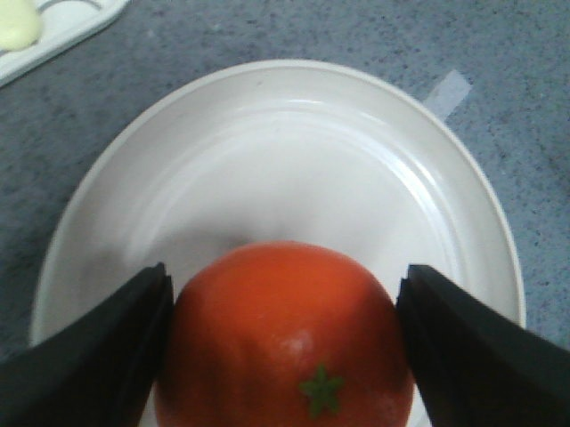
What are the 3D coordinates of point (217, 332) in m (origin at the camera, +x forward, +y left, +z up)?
(0.097, 0.015, -0.031)

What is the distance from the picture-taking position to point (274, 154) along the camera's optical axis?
0.199 metres

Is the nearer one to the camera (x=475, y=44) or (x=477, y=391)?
(x=477, y=391)

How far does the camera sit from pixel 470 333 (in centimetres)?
8.0

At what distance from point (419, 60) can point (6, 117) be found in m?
0.203

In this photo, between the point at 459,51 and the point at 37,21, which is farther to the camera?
the point at 459,51

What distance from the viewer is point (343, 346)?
0.095 metres

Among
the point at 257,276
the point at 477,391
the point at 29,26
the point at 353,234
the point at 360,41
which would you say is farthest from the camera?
the point at 360,41

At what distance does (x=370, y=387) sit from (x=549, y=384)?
4.0 cm

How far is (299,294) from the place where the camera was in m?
0.099

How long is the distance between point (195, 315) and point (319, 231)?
0.105 meters

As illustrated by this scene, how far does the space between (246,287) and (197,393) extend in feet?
0.080

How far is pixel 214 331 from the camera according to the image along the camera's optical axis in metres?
0.098

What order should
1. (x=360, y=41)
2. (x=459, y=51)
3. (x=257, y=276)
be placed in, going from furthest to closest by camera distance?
1. (x=459, y=51)
2. (x=360, y=41)
3. (x=257, y=276)

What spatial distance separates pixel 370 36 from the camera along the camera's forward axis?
0.238 meters

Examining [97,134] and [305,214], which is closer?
[97,134]

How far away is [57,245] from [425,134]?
6.37 inches

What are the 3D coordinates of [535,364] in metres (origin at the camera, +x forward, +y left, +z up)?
(0.069, -0.039, -0.027)

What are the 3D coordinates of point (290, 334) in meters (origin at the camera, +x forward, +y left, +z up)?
(0.094, -0.001, -0.030)

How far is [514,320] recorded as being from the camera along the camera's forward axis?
199mm

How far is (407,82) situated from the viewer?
0.240 metres

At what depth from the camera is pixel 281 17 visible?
0.728 ft

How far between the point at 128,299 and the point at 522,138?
247 millimetres
